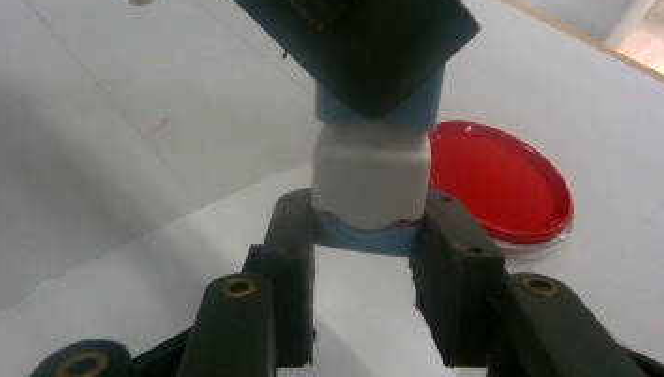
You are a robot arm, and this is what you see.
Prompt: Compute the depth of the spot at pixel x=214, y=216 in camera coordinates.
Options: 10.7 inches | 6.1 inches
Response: 6.1 inches

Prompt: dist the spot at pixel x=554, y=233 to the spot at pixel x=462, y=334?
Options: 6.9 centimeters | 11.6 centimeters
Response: 11.6 centimeters

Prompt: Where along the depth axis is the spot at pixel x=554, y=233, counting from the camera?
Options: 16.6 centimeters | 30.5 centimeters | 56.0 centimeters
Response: 16.6 centimeters

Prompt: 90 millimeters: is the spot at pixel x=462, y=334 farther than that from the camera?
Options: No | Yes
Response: No

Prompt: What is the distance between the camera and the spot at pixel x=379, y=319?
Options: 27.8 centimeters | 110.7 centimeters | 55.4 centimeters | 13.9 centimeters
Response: 13.9 centimeters

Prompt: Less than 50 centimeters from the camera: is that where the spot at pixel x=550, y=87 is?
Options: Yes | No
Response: Yes

